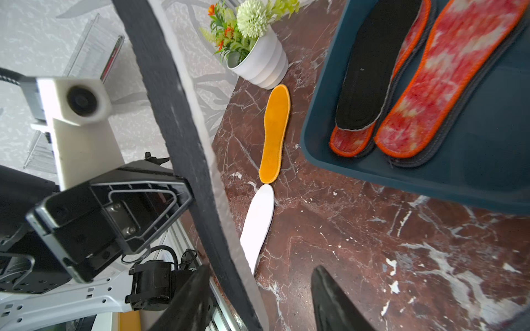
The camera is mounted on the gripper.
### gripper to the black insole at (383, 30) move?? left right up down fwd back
Head 18.7 cm right, 13.4 cm up and 27.7 cm forward.

